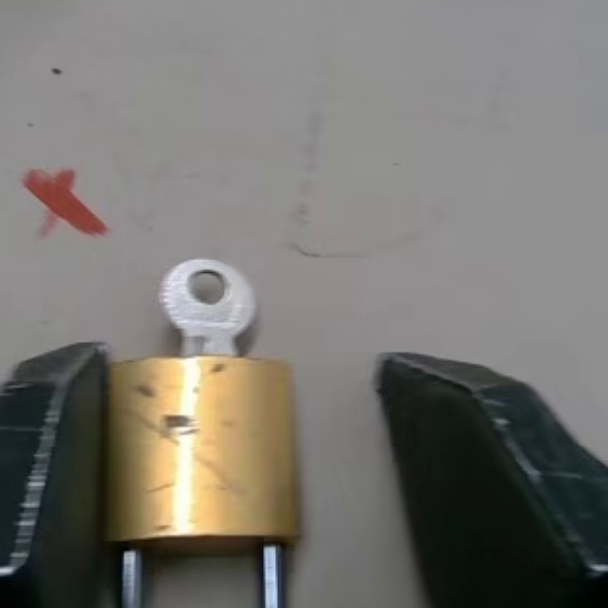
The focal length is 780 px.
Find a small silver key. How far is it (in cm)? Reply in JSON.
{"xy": [211, 327], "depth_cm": 10.4}
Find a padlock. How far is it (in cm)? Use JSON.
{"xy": [203, 425], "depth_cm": 9.3}
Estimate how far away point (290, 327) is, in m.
0.105
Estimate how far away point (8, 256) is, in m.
0.109
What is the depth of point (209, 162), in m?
0.118
